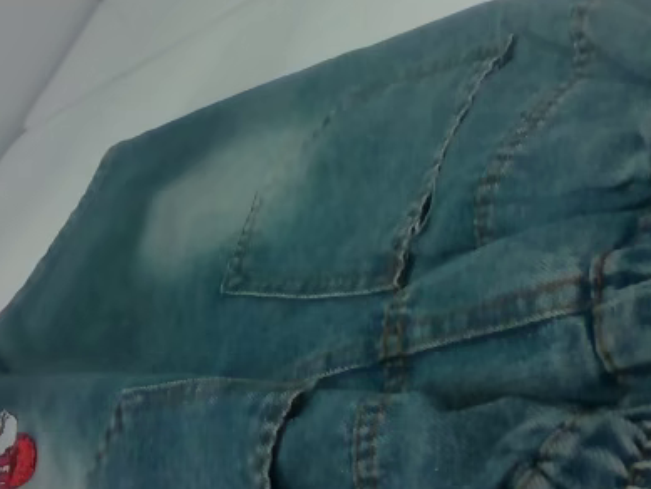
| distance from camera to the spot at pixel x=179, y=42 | 77.5cm |
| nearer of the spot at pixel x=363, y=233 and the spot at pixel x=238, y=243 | The spot at pixel x=363, y=233 |
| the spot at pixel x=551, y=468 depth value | 25.0cm |
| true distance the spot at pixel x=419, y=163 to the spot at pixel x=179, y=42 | 42.2cm |
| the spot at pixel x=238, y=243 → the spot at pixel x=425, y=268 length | 14.2cm |
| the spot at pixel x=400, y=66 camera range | 46.2cm |
